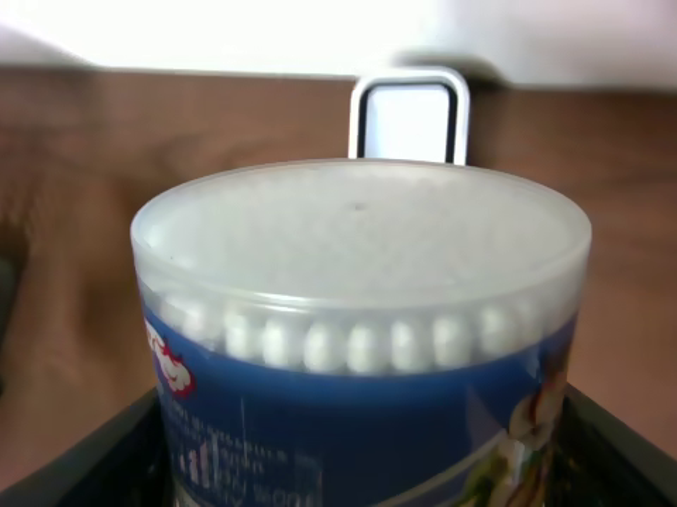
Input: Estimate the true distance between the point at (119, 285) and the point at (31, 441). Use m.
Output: It's about 0.185 meters.
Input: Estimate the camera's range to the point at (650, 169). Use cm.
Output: Its depth is about 34.8 centimeters.
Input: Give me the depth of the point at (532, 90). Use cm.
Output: The depth is 39.1 centimeters.
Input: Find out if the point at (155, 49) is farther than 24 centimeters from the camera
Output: Yes.
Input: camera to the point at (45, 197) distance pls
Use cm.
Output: Approximately 55.0 centimeters.
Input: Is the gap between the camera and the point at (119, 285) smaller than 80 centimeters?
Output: Yes.
